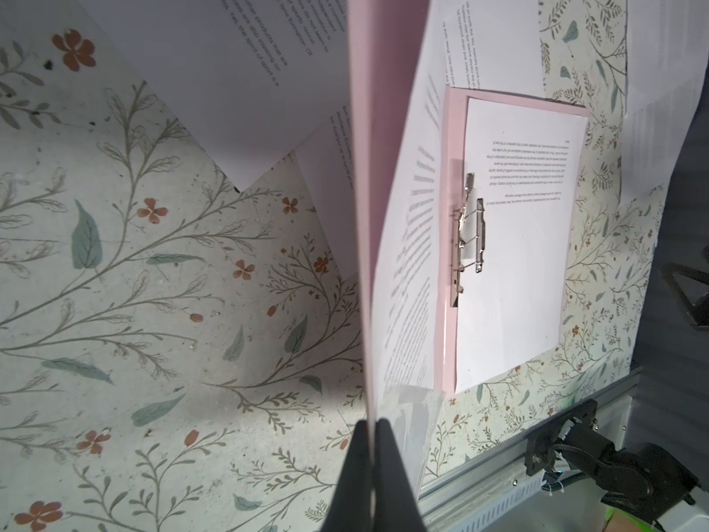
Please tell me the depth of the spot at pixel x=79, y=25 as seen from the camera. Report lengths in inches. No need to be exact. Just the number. 6
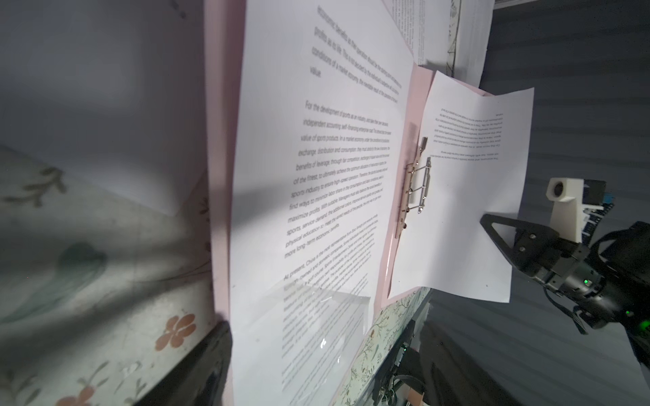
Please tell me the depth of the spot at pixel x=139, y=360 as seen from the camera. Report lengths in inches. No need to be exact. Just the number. 4
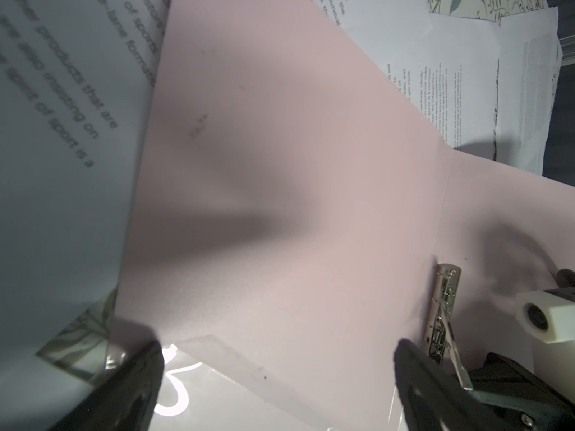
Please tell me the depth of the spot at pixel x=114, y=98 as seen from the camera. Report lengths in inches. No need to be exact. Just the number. 3
